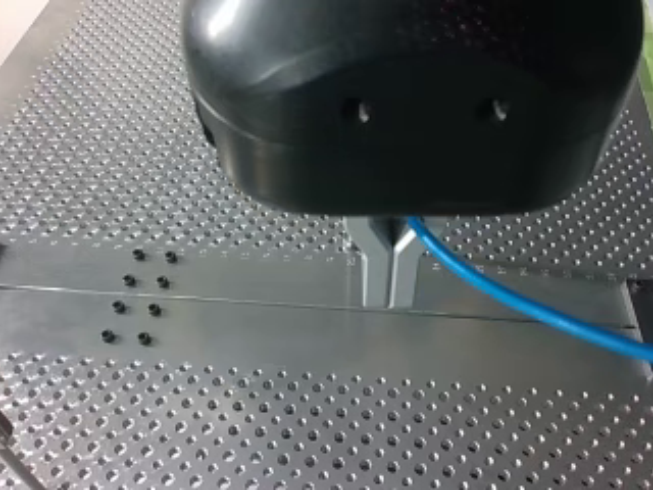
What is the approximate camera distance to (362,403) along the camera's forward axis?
0.480 m

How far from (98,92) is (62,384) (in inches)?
15.63

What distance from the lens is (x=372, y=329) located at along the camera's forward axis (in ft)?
1.727

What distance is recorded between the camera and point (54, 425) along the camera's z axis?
0.469 metres

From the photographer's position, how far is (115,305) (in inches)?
21.29

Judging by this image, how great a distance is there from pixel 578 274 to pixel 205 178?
0.382 meters

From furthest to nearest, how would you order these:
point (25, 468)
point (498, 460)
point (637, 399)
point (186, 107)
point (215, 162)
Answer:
point (186, 107)
point (215, 162)
point (637, 399)
point (498, 460)
point (25, 468)

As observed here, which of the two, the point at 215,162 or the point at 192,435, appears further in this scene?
the point at 215,162

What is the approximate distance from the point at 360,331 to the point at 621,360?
216 mm

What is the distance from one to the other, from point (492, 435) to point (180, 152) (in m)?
0.435

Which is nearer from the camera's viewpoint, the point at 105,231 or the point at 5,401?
the point at 5,401

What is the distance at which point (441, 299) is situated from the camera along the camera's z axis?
54.7cm

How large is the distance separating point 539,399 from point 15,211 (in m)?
0.517

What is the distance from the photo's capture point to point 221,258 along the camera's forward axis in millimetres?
580

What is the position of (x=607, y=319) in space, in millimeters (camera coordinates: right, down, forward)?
(243, 65, 532)

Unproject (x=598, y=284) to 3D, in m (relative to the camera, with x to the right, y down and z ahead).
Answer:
(0.247, 0.036, 0.557)

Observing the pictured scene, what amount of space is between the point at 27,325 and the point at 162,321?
11.2 cm

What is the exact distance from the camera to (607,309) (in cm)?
54.0

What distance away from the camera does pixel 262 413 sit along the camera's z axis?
474mm

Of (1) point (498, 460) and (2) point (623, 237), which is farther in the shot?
(2) point (623, 237)

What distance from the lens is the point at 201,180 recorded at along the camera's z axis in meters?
0.652

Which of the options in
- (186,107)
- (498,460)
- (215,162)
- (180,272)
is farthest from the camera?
(186,107)

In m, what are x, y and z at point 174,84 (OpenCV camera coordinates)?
(-0.184, -0.194, 0.766)
